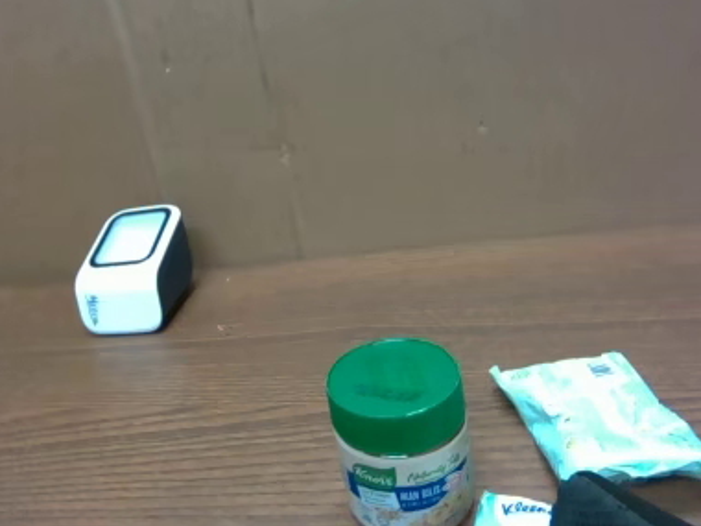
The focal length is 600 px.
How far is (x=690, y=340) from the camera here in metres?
0.428

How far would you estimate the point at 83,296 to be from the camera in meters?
0.543

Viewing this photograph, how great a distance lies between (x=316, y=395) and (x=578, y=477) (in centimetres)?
34.4

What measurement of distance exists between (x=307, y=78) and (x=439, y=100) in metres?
0.126

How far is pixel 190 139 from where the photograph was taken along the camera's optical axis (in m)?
0.617

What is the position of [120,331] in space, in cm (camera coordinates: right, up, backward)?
(-22.0, -6.5, -54.9)

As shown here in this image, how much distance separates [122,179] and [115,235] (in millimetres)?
96

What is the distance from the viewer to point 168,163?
63.2cm

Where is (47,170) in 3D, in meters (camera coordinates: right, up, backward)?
(-0.353, 0.108, -0.660)

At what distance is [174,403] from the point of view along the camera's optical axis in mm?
442

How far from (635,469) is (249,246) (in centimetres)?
45.6

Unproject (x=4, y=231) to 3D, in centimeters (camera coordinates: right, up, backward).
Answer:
(-43.9, 4.0, -70.9)

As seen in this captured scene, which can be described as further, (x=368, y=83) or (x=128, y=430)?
(x=368, y=83)

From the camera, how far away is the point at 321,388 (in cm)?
43.5

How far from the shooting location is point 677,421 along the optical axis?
1.064 ft

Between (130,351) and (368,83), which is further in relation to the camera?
(368,83)

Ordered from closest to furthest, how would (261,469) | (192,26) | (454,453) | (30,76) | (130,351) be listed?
(454,453) → (261,469) → (130,351) → (192,26) → (30,76)

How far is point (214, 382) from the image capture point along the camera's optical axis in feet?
1.512

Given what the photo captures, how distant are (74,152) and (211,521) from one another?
475 millimetres

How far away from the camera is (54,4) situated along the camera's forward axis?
0.574 meters

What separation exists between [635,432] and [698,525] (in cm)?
4.7

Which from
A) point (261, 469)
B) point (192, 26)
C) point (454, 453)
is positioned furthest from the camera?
point (192, 26)
